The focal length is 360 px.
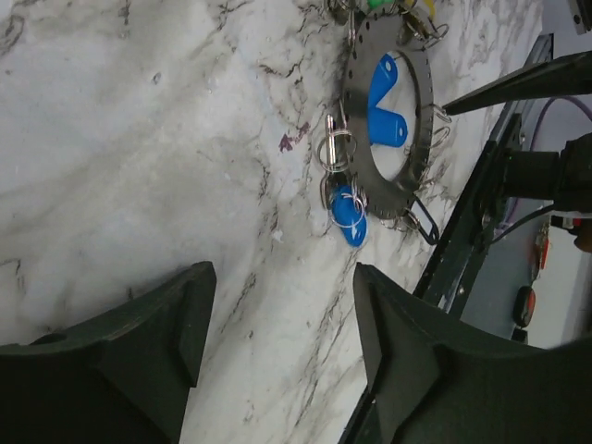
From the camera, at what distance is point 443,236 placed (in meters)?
0.387

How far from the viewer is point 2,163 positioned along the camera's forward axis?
0.099 meters

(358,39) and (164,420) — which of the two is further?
(358,39)

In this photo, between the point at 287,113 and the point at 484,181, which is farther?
the point at 484,181

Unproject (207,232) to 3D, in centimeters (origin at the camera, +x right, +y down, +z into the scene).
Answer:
(-3.9, 0.3, 15.3)

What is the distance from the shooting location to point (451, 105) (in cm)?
24.5

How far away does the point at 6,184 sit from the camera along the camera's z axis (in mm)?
100

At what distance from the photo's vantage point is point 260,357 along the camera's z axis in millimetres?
191

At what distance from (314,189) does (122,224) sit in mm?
106

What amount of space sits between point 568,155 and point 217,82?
45.2 centimetres

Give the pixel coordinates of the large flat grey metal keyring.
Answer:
[355,111]

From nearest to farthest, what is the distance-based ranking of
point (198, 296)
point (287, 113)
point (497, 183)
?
1. point (198, 296)
2. point (287, 113)
3. point (497, 183)

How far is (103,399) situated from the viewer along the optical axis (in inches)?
2.70

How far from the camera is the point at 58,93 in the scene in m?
0.106

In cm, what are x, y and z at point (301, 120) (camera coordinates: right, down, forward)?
(0.1, -5.4, 18.6)

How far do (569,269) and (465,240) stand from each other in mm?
2260

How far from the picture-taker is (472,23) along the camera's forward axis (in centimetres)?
34.6

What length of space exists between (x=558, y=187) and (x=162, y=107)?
0.467 meters
